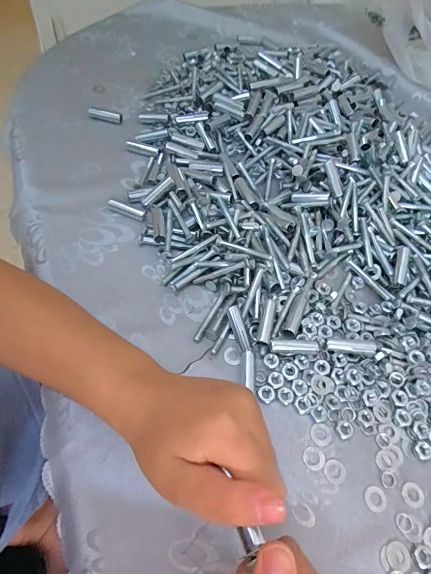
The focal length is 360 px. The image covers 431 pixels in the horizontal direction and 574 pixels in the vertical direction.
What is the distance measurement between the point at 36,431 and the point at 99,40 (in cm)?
55.2

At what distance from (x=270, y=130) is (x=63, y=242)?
27.8cm

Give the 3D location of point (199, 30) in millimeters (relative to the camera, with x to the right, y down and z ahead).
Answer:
(-27, -426, 590)

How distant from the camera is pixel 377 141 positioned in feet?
1.379

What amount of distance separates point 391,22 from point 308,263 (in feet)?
1.641

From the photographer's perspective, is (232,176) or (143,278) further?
(232,176)

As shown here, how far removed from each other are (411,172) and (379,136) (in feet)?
0.245

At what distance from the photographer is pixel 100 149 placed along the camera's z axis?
1.337 ft

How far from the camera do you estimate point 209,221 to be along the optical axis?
34.8cm

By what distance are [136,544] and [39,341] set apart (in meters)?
0.145

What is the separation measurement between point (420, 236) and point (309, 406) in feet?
0.687

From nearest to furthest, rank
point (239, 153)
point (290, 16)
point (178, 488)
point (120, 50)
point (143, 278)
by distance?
point (178, 488), point (143, 278), point (239, 153), point (120, 50), point (290, 16)

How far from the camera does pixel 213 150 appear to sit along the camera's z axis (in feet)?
1.390

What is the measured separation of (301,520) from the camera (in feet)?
0.799

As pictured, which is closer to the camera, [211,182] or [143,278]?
[143,278]

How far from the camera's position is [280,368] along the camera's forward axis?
295mm

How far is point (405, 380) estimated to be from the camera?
0.972ft

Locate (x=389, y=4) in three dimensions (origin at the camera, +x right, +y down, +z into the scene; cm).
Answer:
(27.9, -45.3, 56.9)

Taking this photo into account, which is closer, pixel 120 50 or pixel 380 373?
pixel 380 373

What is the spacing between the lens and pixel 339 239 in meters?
0.362

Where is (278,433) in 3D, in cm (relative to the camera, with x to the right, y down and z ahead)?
(4.8, 11.1, 27.1)

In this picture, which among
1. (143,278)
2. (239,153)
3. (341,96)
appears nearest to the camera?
(143,278)

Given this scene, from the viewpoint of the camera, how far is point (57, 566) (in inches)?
15.95
